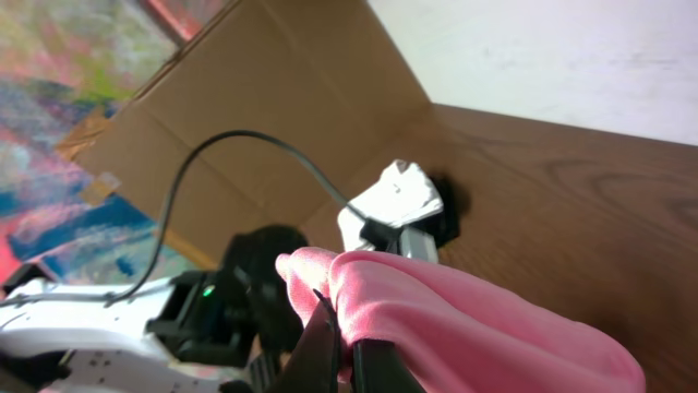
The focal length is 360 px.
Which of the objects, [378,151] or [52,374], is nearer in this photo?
[52,374]

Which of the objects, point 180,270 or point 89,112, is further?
point 180,270

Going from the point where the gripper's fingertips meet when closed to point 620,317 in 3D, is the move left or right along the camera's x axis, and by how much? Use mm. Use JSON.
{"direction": "right", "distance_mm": 324}

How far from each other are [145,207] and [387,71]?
2.509 feet

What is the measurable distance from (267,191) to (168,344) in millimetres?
748

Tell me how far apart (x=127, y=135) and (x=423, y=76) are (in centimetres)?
80.0

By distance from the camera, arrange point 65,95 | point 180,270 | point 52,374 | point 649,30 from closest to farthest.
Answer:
point 52,374 < point 649,30 < point 65,95 < point 180,270

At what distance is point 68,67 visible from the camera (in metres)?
0.830

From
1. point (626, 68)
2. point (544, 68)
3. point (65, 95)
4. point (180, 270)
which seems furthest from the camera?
point (180, 270)

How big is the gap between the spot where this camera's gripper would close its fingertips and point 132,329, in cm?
28.4

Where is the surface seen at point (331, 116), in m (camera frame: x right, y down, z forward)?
(-0.042, -0.224, 1.010)

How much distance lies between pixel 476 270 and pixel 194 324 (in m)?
0.447

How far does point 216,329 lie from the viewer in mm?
299

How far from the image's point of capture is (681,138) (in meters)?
0.504

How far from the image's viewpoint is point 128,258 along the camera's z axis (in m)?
0.998

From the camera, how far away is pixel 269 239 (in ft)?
0.903

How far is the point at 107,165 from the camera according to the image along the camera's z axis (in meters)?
0.876

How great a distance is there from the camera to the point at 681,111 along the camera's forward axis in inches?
18.72

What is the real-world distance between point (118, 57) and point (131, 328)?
2.629ft

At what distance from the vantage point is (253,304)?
0.842ft

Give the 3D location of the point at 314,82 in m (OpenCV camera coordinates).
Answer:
(-0.085, -0.306, 0.965)

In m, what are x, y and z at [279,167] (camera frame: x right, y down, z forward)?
(-0.188, -0.078, 1.011)

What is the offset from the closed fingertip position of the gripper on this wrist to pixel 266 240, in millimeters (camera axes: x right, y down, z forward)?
(-61, 1, 180)

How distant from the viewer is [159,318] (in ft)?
0.996

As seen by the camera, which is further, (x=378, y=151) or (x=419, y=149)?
(x=378, y=151)

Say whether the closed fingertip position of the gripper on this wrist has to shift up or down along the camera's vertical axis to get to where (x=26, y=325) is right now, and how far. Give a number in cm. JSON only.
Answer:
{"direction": "down", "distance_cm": 7.8}

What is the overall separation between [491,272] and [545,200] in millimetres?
156
